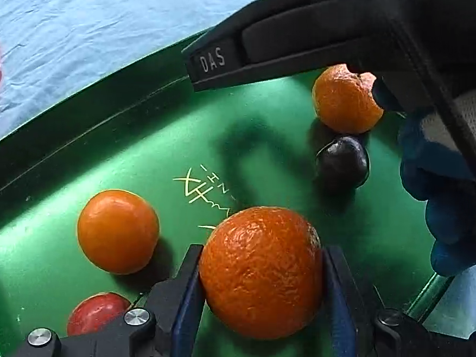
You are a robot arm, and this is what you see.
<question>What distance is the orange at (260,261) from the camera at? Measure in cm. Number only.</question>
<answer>9.0</answer>
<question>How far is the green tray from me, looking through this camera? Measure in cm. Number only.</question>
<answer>19.5</answer>
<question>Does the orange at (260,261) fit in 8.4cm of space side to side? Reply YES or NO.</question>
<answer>YES</answer>
